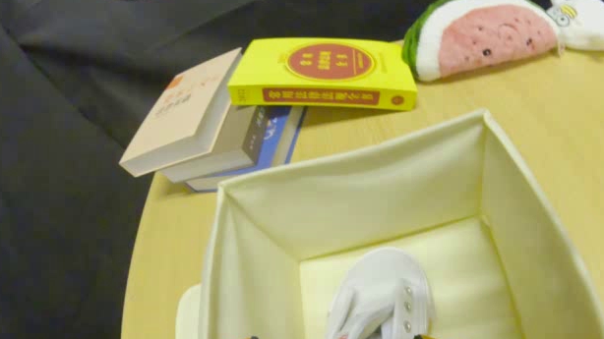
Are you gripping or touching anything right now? I can't tell for sure from this view whether I'm gripping or touching anything.
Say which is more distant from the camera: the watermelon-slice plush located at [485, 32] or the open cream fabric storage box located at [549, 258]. Between the watermelon-slice plush located at [485, 32] and the open cream fabric storage box located at [549, 258], the object deeper in the scene is the watermelon-slice plush.
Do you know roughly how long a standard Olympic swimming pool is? An Olympic swimming pool is 50 metres long.
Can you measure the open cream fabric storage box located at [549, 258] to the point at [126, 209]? Between the open cream fabric storage box located at [549, 258] and the point at [126, 209], the distance is 94.6 cm.
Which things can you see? Books, watermelon plush, cream box, white object, table
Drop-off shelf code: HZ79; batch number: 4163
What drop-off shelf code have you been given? HZ79
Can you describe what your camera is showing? An open cream box with a white object inside sits on a light wooden table, with some books and a watermelon-slice plush behind it.
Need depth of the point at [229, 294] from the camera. The point at [229, 294] has a depth from the camera of 18.5 cm.
